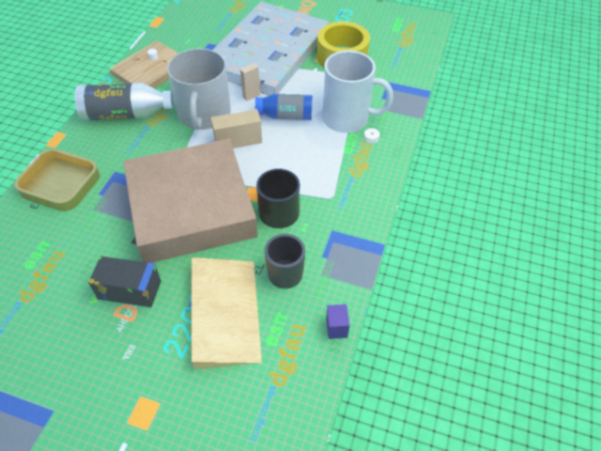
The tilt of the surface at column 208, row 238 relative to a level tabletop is 90°.
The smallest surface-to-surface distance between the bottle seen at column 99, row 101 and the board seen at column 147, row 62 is 0.9 inches.
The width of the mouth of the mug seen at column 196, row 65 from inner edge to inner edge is 3.6 inches.
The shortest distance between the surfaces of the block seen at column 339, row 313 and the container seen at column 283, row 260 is 2.5 inches.
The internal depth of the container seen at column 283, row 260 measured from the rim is 2.2 inches.
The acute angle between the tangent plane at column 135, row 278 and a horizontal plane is 0°.
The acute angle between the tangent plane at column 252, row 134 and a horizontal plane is 90°.
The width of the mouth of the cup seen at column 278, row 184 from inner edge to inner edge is 2.2 inches.
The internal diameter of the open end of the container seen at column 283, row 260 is 1.9 inches.
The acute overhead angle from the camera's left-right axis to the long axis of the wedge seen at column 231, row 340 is 83°.
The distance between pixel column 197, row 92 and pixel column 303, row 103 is 7.1 inches.
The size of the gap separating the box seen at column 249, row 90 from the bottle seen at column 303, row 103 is 1.1 inches.
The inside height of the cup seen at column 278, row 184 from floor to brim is 2.5 inches.
